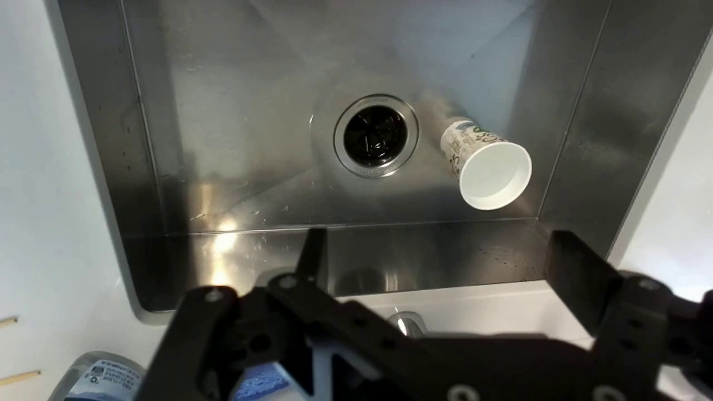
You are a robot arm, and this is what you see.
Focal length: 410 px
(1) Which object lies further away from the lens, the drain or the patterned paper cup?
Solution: the drain
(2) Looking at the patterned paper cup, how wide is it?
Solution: 82 millimeters
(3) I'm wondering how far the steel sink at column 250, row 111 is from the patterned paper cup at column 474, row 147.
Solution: 272 millimeters
